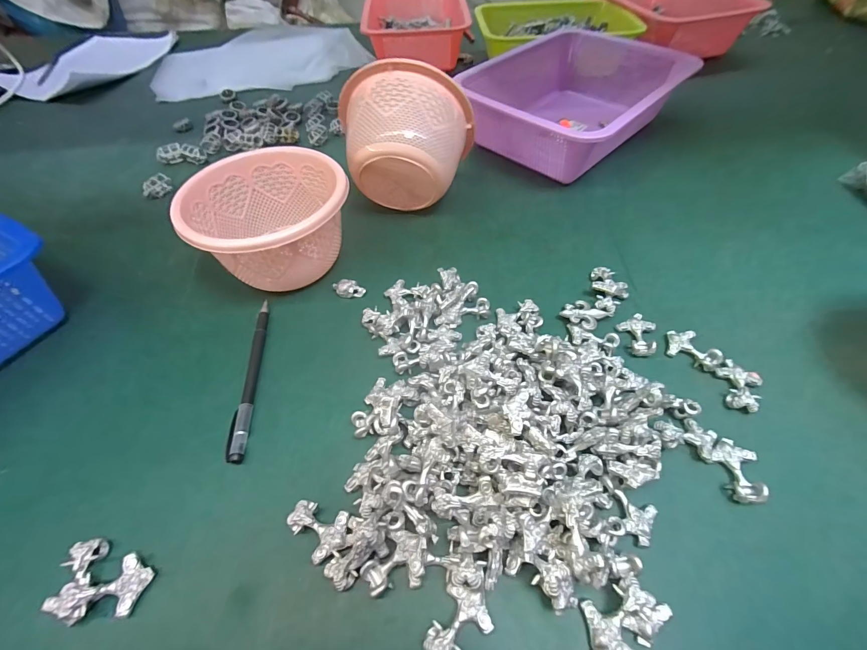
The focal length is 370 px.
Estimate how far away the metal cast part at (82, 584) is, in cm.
22.0
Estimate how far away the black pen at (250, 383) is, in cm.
31.4
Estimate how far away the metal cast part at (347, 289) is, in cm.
36.8
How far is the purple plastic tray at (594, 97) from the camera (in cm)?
52.4
